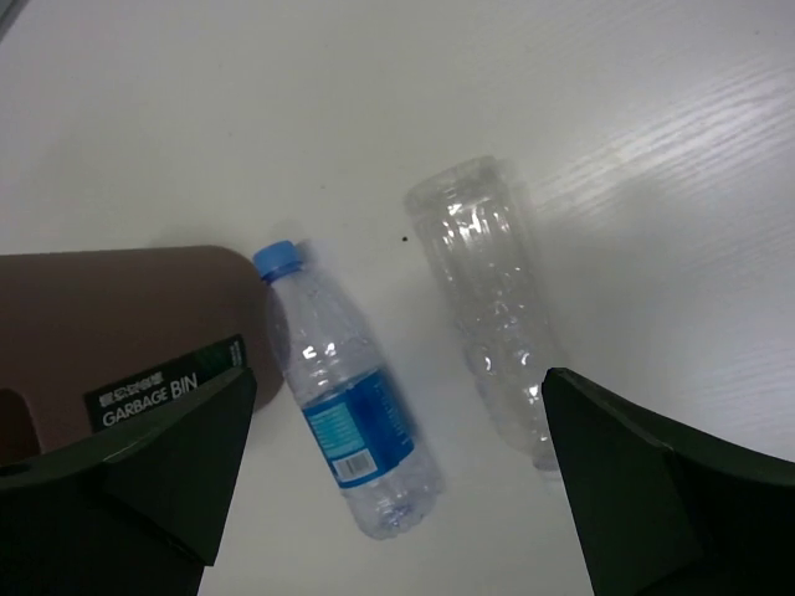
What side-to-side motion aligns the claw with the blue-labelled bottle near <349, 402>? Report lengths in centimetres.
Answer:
left 3.6 centimeters
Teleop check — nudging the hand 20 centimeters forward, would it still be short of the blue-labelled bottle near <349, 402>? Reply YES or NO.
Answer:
NO
